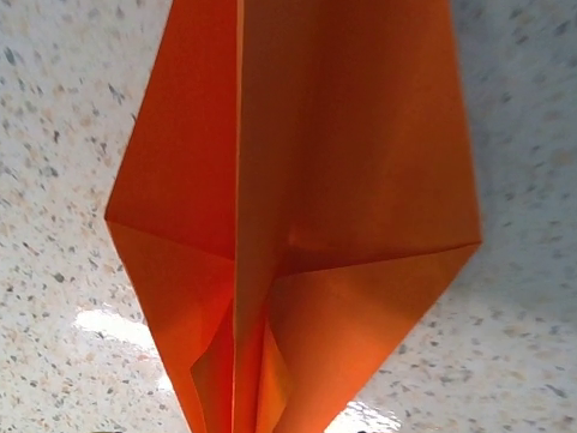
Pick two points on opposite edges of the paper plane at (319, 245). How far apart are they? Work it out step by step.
Physical size ≈ 8.5 cm
Endpoints: (128, 273), (479, 222)
Size in the image = √((479 − 128)² + (273 − 222)²) = 355 px
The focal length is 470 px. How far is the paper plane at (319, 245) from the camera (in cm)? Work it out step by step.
Distance from the camera = focal length × physical size ÷ size in the image = 470 × 8.5 ÷ 355 = 11.3 cm
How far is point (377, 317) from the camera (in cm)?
12.6
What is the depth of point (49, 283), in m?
0.169
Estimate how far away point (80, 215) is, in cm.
15.8
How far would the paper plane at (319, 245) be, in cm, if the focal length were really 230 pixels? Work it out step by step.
Distance from the camera = focal length × physical size ÷ size in the image = 230 × 8.5 ÷ 355 = 5.5 cm
